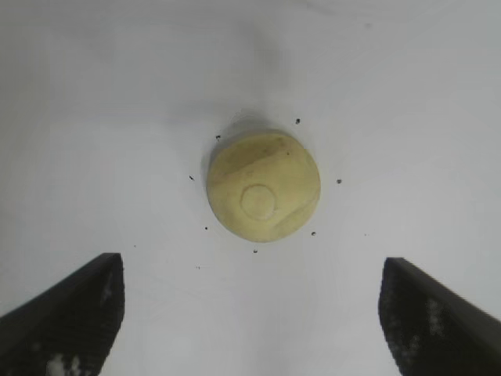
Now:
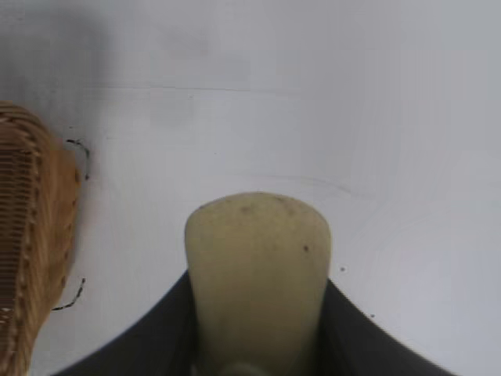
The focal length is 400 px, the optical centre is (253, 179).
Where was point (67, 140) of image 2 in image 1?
out of view
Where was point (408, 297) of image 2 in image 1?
[381, 146]
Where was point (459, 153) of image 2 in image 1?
out of view
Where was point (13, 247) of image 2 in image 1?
out of view
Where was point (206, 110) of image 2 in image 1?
out of view
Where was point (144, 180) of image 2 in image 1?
out of view
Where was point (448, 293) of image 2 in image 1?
[438, 137]
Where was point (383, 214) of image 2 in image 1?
[347, 28]
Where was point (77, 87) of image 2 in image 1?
out of view
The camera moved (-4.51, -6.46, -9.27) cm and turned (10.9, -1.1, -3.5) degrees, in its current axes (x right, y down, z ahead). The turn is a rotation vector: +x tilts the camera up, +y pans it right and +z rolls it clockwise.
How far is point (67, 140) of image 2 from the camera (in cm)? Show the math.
Match in image 1: out of view, so can't triangulate
Depth ~ 34.0 cm
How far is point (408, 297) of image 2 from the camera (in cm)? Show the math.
Match in image 1: (381, 146)
Lens distortion: small
With the camera's turn undone = (381, 146) rotated by (-10.9, 1.1, 3.5) degrees = (390, 231)
Parallax in y = 231 - 297 = -66 px
Pixels from centre = 231 - 179 = 52 px
Depth = (focal length * move down - pixels from centre * move ahead) / parallax = (400 * (-6.46) - 52 * (-9.27)) / (-66) = (-2584 - (-482.04)) / (-66) = -2101.96 / (-66) = 31.8 cm
